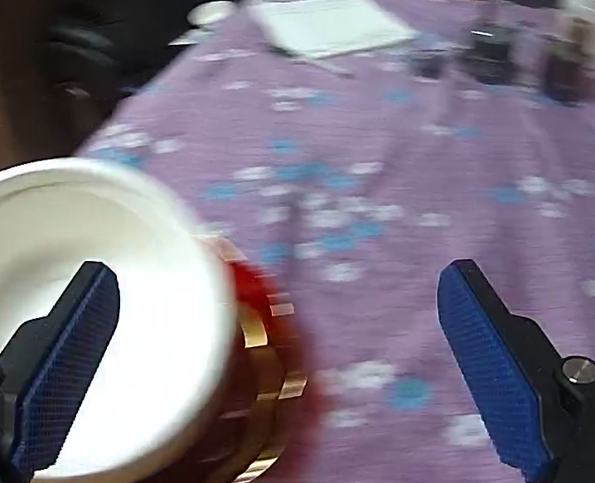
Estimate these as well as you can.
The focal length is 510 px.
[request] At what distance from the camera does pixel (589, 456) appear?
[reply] It's about 6.1 cm away.
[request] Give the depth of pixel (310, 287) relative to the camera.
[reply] Approximately 33.6 cm.
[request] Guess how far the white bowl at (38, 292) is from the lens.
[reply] About 22.4 cm from the camera.
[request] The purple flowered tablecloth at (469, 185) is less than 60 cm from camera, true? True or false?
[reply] True.
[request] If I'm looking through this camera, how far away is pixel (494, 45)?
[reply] Approximately 50.2 cm.
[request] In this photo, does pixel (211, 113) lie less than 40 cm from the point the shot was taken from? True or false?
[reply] False.
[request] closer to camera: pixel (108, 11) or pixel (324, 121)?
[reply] The nearer one is pixel (324, 121).
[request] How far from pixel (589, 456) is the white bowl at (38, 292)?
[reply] I get 23.2 cm.
